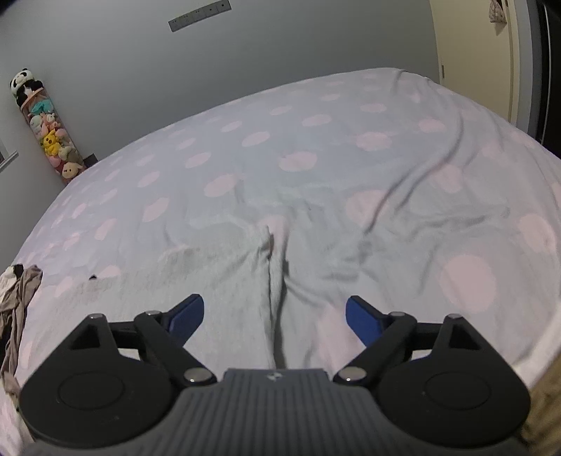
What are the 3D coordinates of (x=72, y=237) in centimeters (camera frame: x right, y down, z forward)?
(-54.3, 0.3, 53.8)

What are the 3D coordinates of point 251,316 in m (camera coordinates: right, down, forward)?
(-0.027, 0.084, 0.266)

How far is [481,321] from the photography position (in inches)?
7.32

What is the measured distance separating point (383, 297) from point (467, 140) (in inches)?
15.15

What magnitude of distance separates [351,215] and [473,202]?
18.2cm

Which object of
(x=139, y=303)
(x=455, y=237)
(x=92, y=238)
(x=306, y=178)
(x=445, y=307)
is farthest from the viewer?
(x=92, y=238)

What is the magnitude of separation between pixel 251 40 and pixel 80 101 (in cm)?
136.4

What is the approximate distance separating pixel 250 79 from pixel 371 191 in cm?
150.4

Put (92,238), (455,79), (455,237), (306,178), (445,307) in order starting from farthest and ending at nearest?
1. (455,79)
2. (92,238)
3. (306,178)
4. (455,237)
5. (445,307)

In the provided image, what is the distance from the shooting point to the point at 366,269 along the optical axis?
0.885ft

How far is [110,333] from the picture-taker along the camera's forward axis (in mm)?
70

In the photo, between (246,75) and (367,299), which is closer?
(367,299)

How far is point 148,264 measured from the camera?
1.219ft

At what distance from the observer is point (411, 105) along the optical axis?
0.526 metres

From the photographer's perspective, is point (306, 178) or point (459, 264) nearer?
point (459, 264)

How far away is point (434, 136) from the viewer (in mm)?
409

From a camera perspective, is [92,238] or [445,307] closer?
[445,307]

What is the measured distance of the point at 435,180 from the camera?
0.332 metres

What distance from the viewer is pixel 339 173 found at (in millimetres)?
397

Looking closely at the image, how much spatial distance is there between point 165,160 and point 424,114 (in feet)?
2.212

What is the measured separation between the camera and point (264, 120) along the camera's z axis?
656 millimetres

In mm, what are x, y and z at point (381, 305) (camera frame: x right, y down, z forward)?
(102, 67, 237)

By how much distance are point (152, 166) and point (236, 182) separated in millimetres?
359
